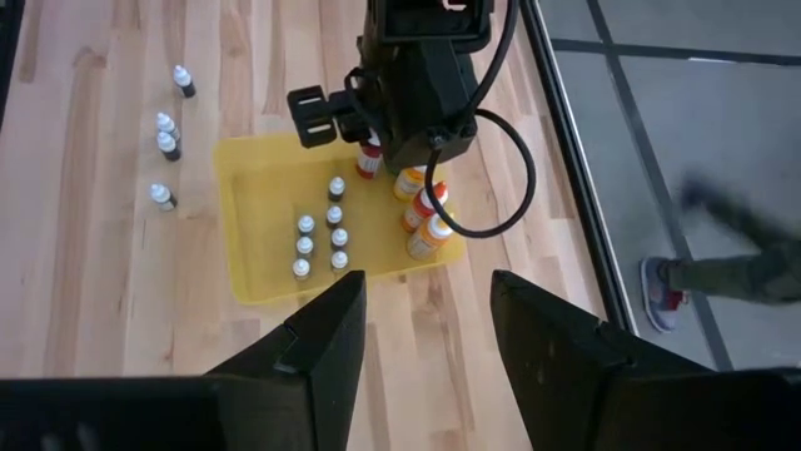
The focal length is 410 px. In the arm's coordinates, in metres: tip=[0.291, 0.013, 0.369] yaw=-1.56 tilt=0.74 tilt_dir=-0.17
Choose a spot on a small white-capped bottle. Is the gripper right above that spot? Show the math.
Small white-capped bottle: at (163, 196)
Spot straight below the gripper: (352, 359)
Offset right in the image ≈ -0.217 m
Offset up in the image ≈ 0.166 m
Image right, in the arm's axes = (cos(yaw), sin(yaw)) = (cos(-1.56), sin(-1.56)) = (0.011, -1.000)
Image up, in the arm's axes = (-sin(yaw), cos(yaw)) = (1.000, 0.011)
Move = offset right × image right + offset up × image up = -0.217 × (0.011, -1.000) + 0.166 × (1.000, 0.011) = (0.164, 0.219) m
Goal = tip + move = (0.291, 0.013) + (0.164, 0.219) = (0.455, 0.232) m
Distance to move = √(0.164² + 0.219²) = 0.274 m
Lined up (within 0.02 m)? 0.274 ≥ 0.02, so no
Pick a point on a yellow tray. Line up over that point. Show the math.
Yellow tray: at (277, 174)
Spot straight below the gripper: (352, 359)
Offset right in the image ≈ -0.104 m
Offset up in the image ≈ 0.221 m
Image right, in the arm's axes = (cos(yaw), sin(yaw)) = (cos(-1.56), sin(-1.56)) = (0.011, -1.000)
Image up, in the arm's axes = (-sin(yaw), cos(yaw)) = (1.000, 0.011)
Move = offset right × image right + offset up × image up = -0.104 × (0.011, -1.000) + 0.221 × (1.000, 0.011) = (0.220, 0.106) m
Goal = tip + move = (0.291, 0.013) + (0.220, 0.106) = (0.511, 0.119) m
Distance to move = √(0.220² + 0.106²) = 0.244 m
Lined up already (within 0.02 m)? 0.244 ≥ 0.02, so no
